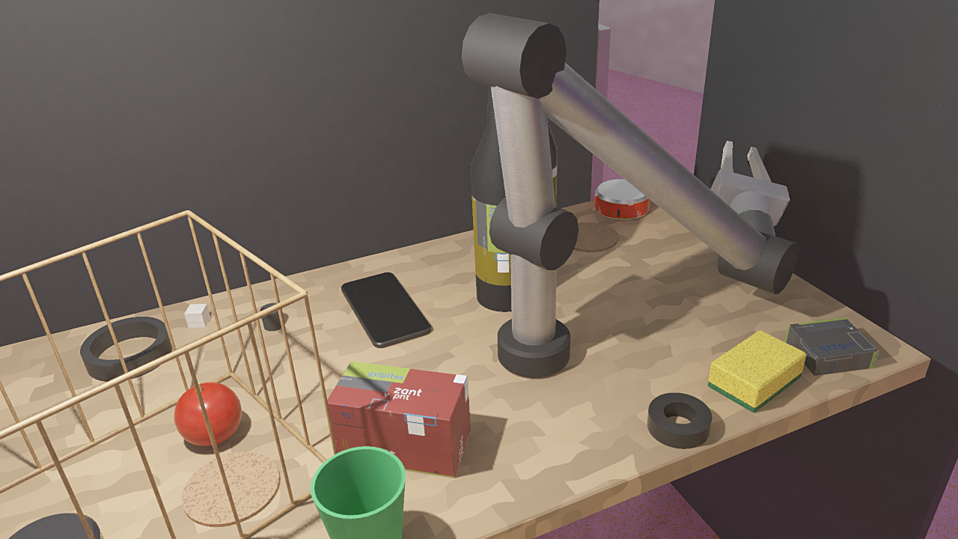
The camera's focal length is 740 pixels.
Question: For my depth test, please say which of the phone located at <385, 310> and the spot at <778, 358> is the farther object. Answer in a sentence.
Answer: Measured from the camera, the farther of the phone located at <385, 310> and the spot at <778, 358> is the phone located at <385, 310>.

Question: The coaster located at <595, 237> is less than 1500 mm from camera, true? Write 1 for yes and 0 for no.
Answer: 1

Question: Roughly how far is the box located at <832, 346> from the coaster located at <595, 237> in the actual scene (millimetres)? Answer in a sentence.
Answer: Measured point to point, the box located at <832, 346> and the coaster located at <595, 237> are 374 mm apart.

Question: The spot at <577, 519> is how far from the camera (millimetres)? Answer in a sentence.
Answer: In this image, the depth of the spot at <577, 519> is roughly 696 mm.

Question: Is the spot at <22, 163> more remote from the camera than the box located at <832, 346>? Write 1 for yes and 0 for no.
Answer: 1

